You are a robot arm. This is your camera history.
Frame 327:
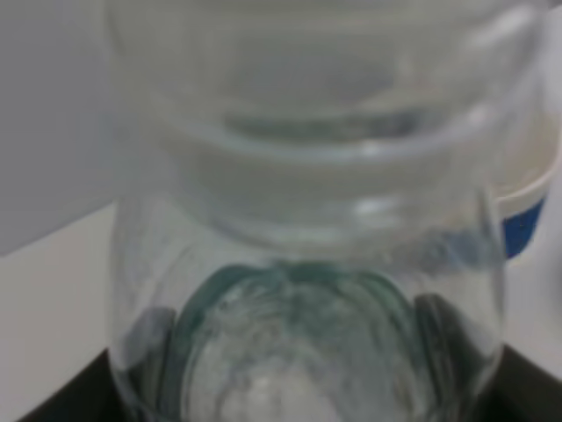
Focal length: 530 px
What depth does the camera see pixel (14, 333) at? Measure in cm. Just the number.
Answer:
35.7
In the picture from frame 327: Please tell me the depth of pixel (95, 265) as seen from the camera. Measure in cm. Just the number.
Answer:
36.4
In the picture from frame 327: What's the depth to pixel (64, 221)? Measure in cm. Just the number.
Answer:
39.0
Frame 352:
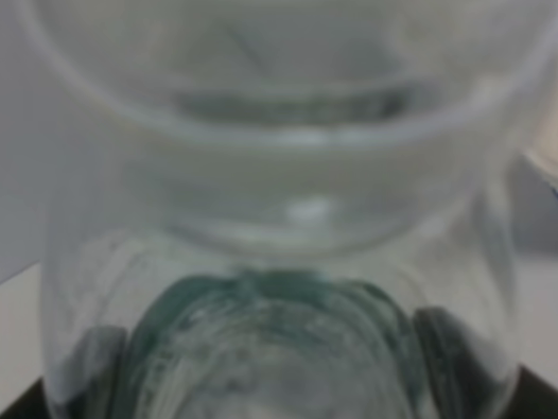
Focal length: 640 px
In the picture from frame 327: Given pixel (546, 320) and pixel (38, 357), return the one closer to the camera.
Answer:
pixel (546, 320)
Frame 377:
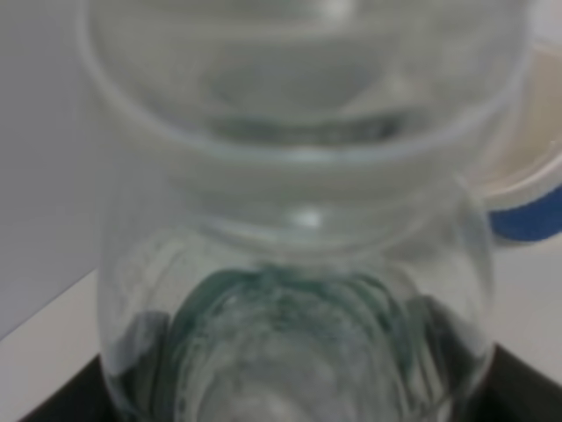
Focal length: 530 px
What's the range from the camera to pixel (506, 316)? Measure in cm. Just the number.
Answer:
24.1
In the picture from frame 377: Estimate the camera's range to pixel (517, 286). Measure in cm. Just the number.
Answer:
24.4
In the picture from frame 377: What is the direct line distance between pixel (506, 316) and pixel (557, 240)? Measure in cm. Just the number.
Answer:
4.1
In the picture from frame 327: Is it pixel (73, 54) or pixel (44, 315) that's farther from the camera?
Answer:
pixel (44, 315)
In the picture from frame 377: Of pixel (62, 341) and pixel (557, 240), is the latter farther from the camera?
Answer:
no
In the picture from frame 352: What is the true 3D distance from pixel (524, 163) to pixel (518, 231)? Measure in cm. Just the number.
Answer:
3.4
